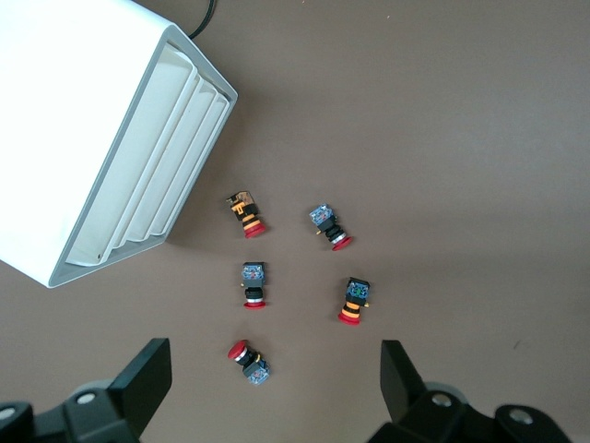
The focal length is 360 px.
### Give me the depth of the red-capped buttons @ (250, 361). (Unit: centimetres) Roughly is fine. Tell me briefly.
The red-capped buttons @ (250, 361) sits 64 centimeters from the camera.

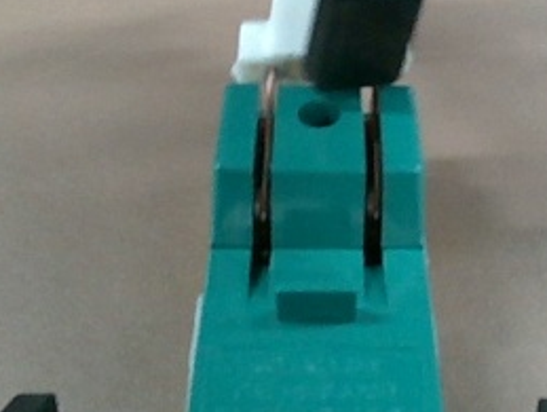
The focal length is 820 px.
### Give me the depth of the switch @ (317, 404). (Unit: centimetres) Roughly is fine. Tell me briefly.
The switch @ (317, 404) sits 14 centimeters from the camera.

